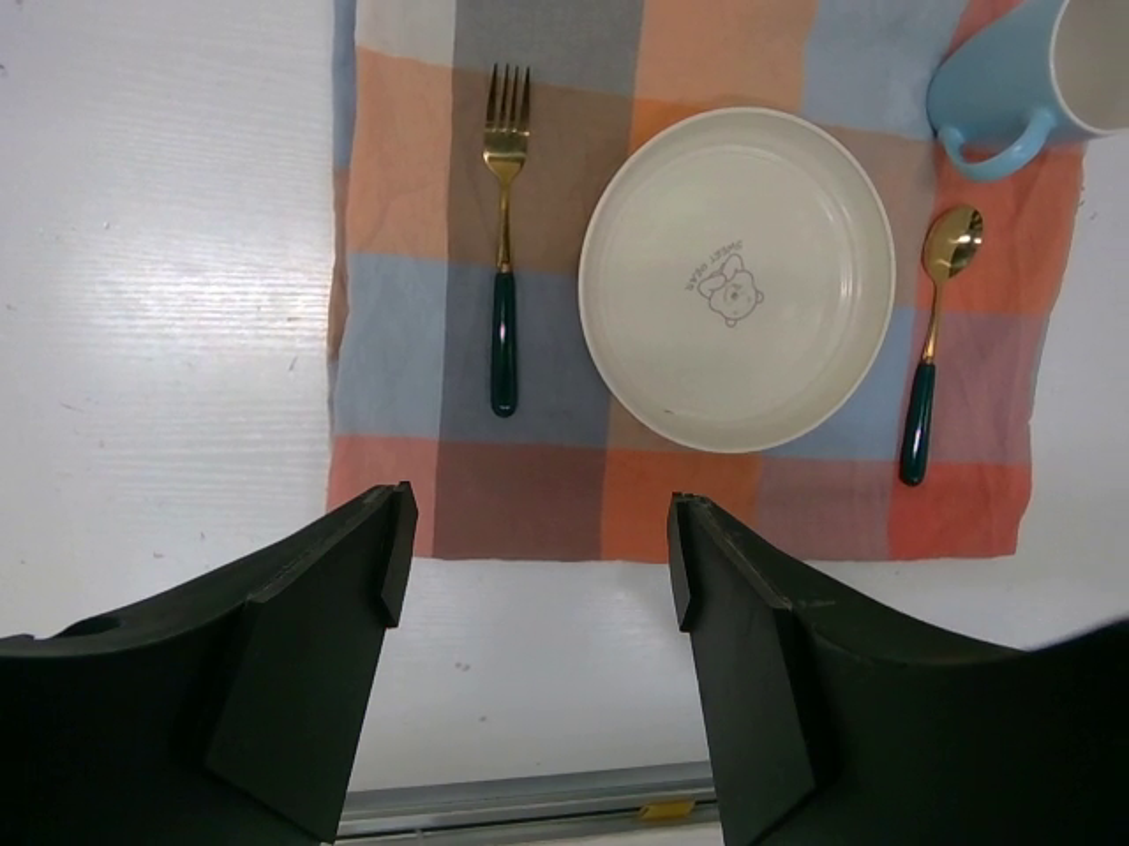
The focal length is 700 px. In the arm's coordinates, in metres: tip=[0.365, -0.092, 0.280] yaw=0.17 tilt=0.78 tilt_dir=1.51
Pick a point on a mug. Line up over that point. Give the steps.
Mug: pixel (1041, 78)
Where the gripper would land: (457, 400)
Error right in the picture ≈ 0.284 m
Error up in the picture ≈ 0.167 m
Picture right, in the arm's axes = (cos(yaw), sin(yaw)) = (cos(0.17), sin(0.17)) = (0.986, 0.169)
Picture up, in the arm's axes = (-sin(yaw), cos(yaw)) = (-0.169, 0.986)
Move = error right * picture right + error up * picture up = 0.284 * (0.986, 0.169) + 0.167 * (-0.169, 0.986) = (0.252, 0.213) m
Target = tip + move = (0.365, -0.092) + (0.252, 0.213) = (0.617, 0.121) m
Length of the move = sqrt(0.252^2 + 0.213^2) = 0.330 m
Already lined up (within 0.02 m)? 0.330 >= 0.02, so no
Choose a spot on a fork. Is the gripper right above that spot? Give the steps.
Fork: pixel (507, 104)
Where the gripper would land: (457, 400)
Error right in the picture ≈ 0.028 m
Error up in the picture ≈ 0.162 m
Picture right, in the arm's axes = (cos(yaw), sin(yaw)) = (cos(0.17), sin(0.17)) = (0.986, 0.169)
Picture up, in the arm's axes = (-sin(yaw), cos(yaw)) = (-0.169, 0.986)
Move = error right * picture right + error up * picture up = 0.028 * (0.986, 0.169) + 0.162 * (-0.169, 0.986) = (0.000, 0.164) m
Target = tip + move = (0.365, -0.092) + (0.000, 0.164) = (0.365, 0.072) m
Length of the move = sqrt(0.000^2 + 0.164^2) = 0.164 m
Lined up (within 0.02 m)? 0.164 >= 0.02, so no
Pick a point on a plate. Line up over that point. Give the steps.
Plate: pixel (738, 251)
Where the gripper would land: (457, 400)
Error right in the picture ≈ 0.169 m
Error up in the picture ≈ 0.090 m
Picture right, in the arm's axes = (cos(yaw), sin(yaw)) = (cos(0.17), sin(0.17)) = (0.986, 0.169)
Picture up, in the arm's axes = (-sin(yaw), cos(yaw)) = (-0.169, 0.986)
Move = error right * picture right + error up * picture up = 0.169 * (0.986, 0.169) + 0.090 * (-0.169, 0.986) = (0.151, 0.117) m
Target = tip + move = (0.365, -0.092) + (0.151, 0.117) = (0.516, 0.025) m
Length of the move = sqrt(0.151^2 + 0.117^2) = 0.191 m
Already lined up (within 0.02 m)? 0.191 >= 0.02, so no
